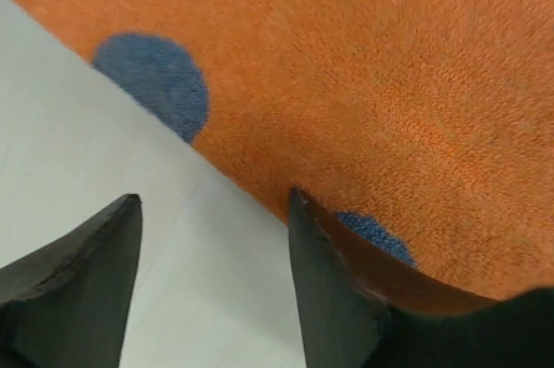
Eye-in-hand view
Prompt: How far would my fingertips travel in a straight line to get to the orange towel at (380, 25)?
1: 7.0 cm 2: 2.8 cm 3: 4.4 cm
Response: 1

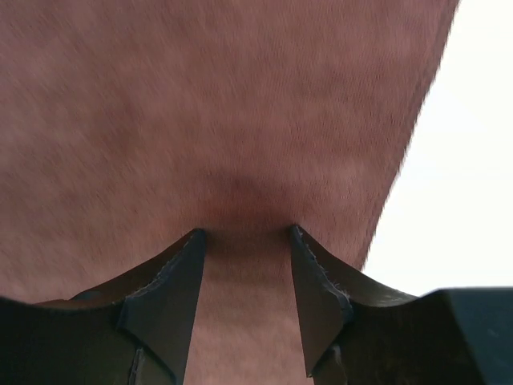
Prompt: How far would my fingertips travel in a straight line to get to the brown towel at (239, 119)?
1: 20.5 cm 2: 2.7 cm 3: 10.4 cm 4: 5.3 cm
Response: 4

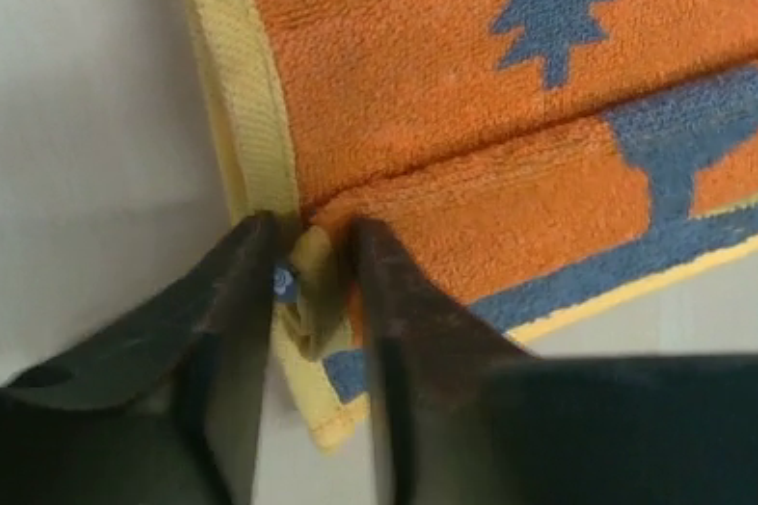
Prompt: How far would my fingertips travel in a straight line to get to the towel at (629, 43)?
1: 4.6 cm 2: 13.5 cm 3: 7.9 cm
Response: 3

